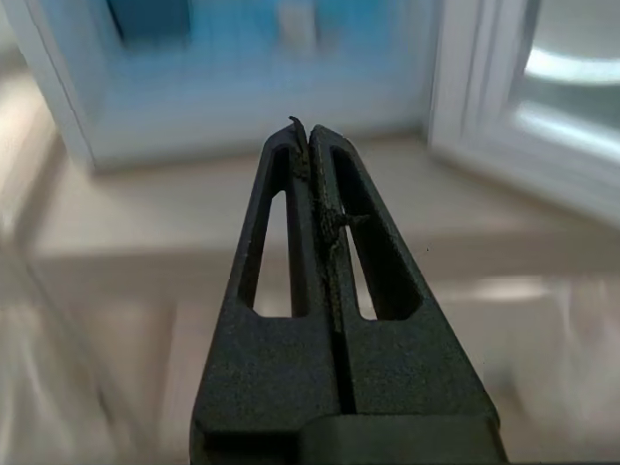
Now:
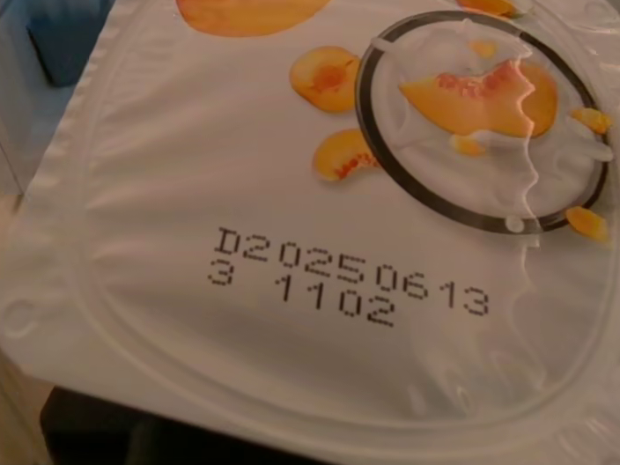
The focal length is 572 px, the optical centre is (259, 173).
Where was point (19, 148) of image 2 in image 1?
[97, 123]
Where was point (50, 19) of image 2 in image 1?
out of view
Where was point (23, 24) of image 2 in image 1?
out of view
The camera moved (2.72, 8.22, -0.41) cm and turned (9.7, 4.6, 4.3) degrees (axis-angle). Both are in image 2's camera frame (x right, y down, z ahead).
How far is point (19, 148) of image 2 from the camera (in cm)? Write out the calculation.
In image 1: (97, 123)
Lens distortion: small
With the camera's turn undone = (97, 123) rotated by (-9.7, -4.6, -4.3) degrees = (46, 234)
Shift in y = 234 - 148 = 86 px
Pixels from centre = 234 - 173 = 61 px
Depth = (focal length × move down - pixels from centre × move ahead) / shift = (572 × 8.22 - 61 × (-0.41)) / 86 = (4701.84 - (-25.01)) / 86 = 4726.85 / 86 = 55.0 cm
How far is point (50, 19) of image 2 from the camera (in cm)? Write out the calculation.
In image 1: out of view, so can't triangulate
Depth ≈ 62.4 cm
